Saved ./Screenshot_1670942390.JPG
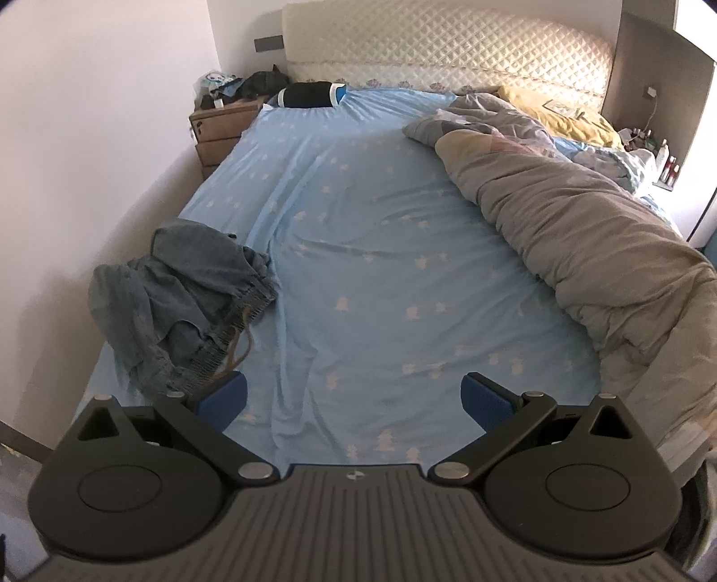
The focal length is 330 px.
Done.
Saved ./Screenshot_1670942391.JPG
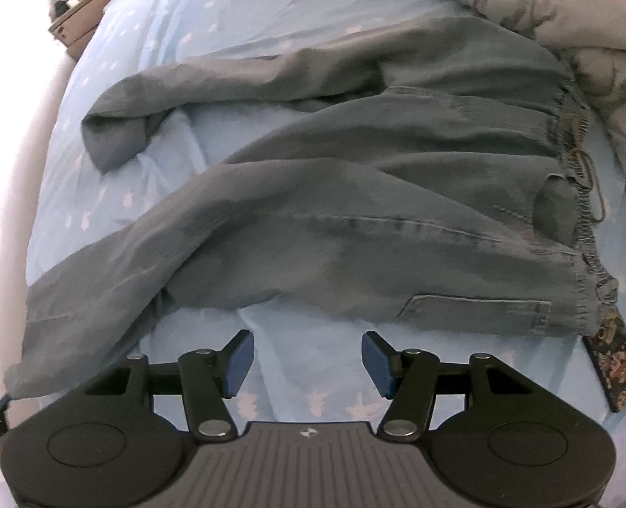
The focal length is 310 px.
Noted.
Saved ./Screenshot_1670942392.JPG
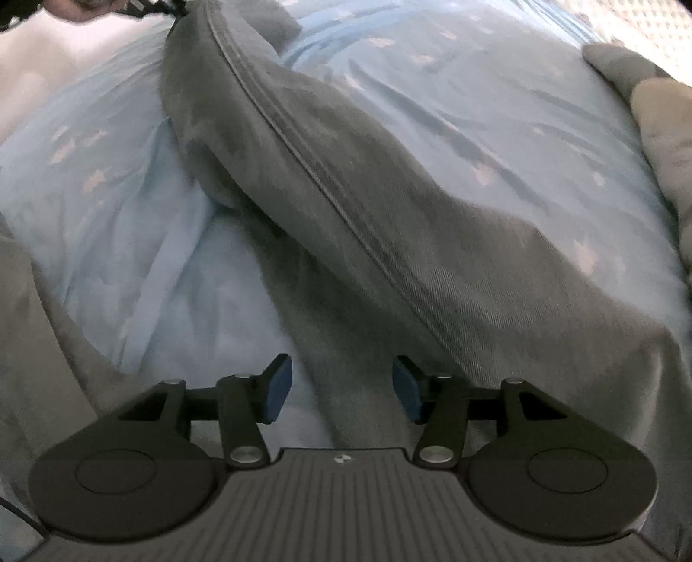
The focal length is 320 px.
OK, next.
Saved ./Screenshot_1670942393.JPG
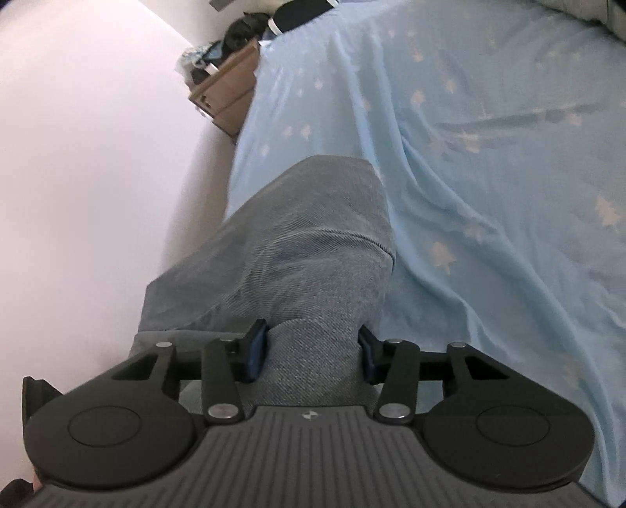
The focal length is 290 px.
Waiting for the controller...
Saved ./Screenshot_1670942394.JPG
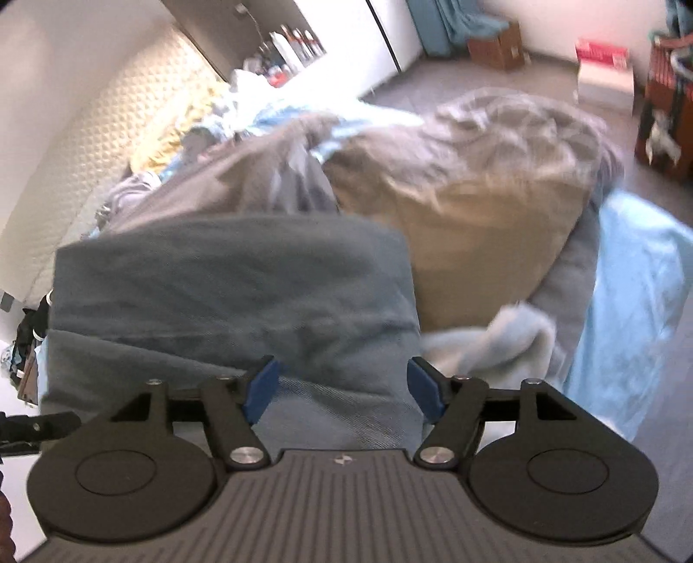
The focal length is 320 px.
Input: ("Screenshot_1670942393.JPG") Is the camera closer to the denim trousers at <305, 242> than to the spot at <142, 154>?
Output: Yes.
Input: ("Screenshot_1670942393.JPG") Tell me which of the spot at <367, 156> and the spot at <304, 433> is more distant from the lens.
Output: spot at <367, 156>
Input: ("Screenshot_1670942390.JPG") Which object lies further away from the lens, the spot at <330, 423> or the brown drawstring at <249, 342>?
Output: brown drawstring at <249, 342>
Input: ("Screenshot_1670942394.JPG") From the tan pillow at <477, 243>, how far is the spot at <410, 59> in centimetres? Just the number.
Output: 161.5
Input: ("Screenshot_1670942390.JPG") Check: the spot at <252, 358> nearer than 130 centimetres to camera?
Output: Yes.
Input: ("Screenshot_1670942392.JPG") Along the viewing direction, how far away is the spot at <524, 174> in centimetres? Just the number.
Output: 19.3
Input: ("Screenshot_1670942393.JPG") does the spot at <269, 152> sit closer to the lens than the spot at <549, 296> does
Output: No.
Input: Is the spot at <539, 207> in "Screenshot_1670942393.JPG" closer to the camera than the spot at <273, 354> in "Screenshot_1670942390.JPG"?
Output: Yes.
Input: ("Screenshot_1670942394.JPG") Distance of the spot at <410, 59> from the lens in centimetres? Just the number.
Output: 133.7
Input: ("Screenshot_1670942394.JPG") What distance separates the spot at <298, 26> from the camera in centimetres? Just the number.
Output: 104.4
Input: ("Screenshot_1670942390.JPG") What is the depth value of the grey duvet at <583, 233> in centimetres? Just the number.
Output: 48.5
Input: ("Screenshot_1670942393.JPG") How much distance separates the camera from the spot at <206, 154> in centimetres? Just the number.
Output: 112.4
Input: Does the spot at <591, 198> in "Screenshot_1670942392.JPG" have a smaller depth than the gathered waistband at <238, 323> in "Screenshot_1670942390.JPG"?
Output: Yes.
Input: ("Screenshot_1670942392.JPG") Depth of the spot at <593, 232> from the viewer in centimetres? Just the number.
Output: 18.2
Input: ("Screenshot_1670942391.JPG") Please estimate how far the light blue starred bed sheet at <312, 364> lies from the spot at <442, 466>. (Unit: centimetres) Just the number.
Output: 25.3
